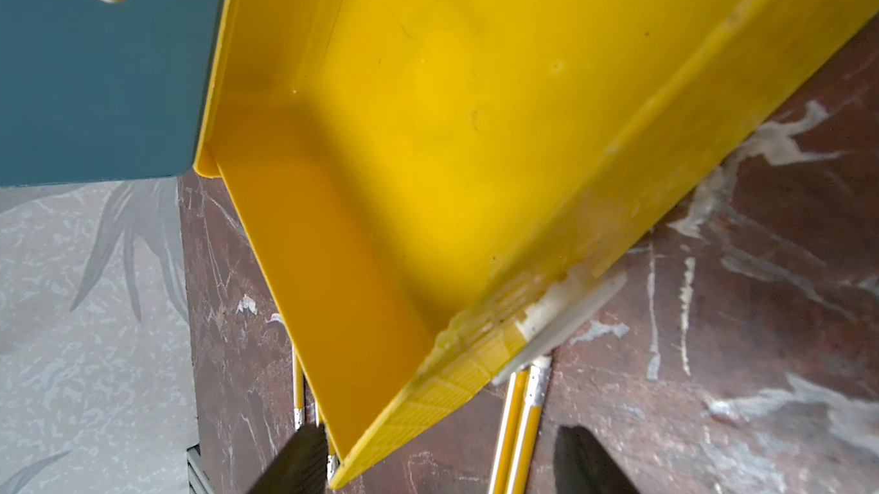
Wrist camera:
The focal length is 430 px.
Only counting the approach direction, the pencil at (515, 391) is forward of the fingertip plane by 0.054 meters.
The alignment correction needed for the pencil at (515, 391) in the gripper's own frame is 0.028 meters to the right and 0.049 meters down.
